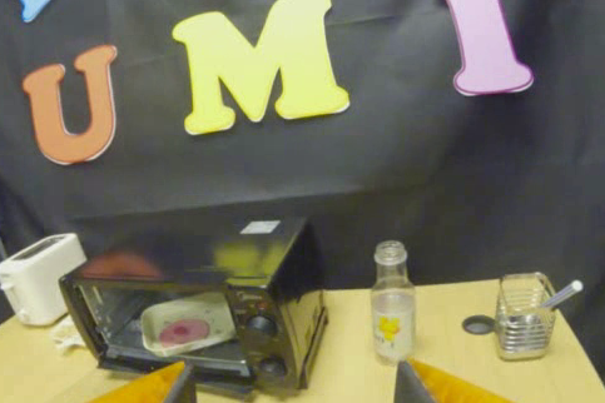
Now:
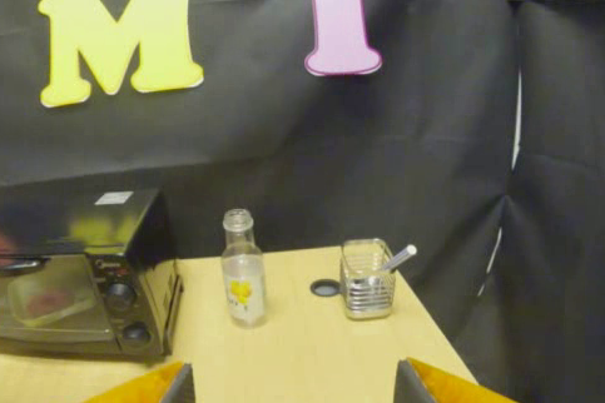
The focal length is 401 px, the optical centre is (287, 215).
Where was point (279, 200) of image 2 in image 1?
[435, 231]
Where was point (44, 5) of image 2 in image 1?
[178, 32]
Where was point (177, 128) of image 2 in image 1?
[325, 154]
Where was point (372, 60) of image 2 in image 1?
[524, 76]
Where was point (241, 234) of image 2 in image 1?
[393, 268]
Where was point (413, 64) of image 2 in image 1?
[565, 78]
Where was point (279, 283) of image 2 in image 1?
[430, 319]
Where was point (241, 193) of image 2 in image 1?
[395, 224]
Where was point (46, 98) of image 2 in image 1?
[191, 125]
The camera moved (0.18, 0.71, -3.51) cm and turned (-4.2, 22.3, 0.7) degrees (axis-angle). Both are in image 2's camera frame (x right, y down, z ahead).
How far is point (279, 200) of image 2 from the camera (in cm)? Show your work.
Same point in image 1: (435, 231)
Lens distortion: too large to triangulate
Depth ~ 81.9 cm
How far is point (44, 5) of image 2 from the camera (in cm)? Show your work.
Same point in image 1: (178, 32)
Lens distortion: too large to triangulate
Depth ~ 60.8 cm
